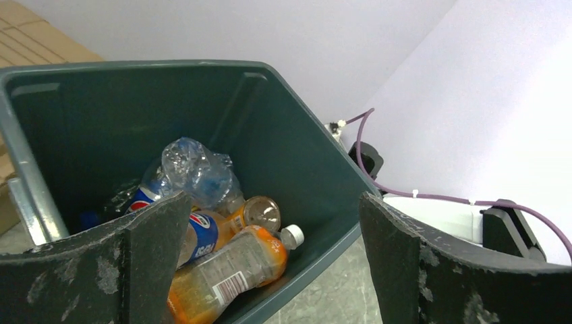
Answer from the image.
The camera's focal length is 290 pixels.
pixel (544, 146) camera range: 64.6 centimetres.
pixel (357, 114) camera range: 106.5 centimetres.
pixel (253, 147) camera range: 47.4 centimetres.
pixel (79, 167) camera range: 34.1 centimetres.
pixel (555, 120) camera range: 63.0 centimetres.
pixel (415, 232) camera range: 9.2 centimetres.
